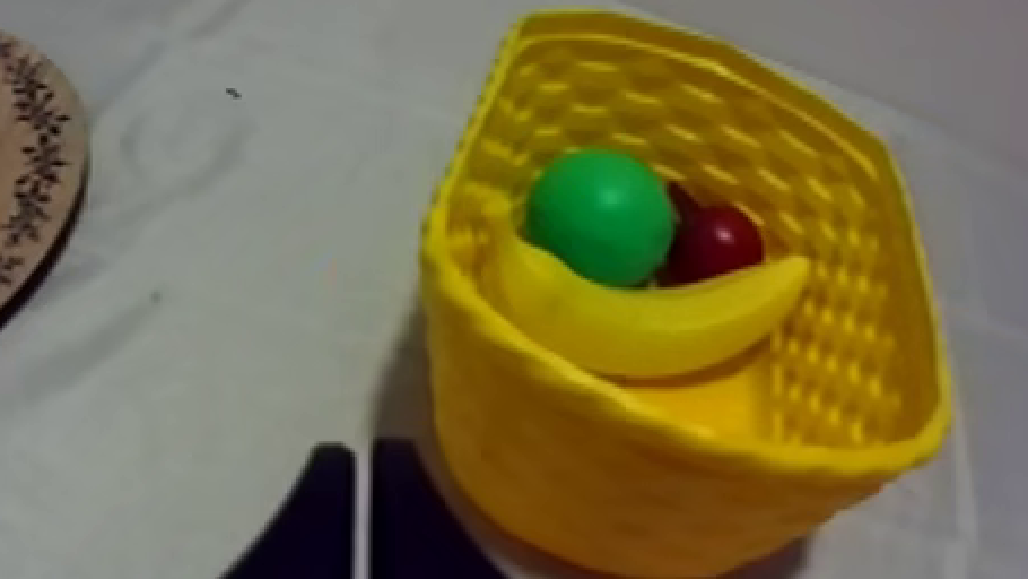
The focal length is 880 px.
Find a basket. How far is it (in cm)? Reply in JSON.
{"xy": [660, 478], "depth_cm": 22.9}
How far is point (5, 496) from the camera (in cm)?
27.7
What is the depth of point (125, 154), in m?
0.412
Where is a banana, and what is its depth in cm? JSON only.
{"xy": [645, 333], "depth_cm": 34.4}
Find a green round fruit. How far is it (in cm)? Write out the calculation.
Position in the image: (597, 209)
Edges: (536, 182), (667, 247)
Size in the image = sqrt((667 - 536)^2 + (247 - 182)^2) = 146 px
Real size ≈ 6.3 cm
Depth = focal length * real size / size in the image = 880 * 6.3 / 146 = 38.0 cm
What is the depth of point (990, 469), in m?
0.360
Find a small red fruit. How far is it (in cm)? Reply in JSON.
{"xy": [717, 240], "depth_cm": 37.8}
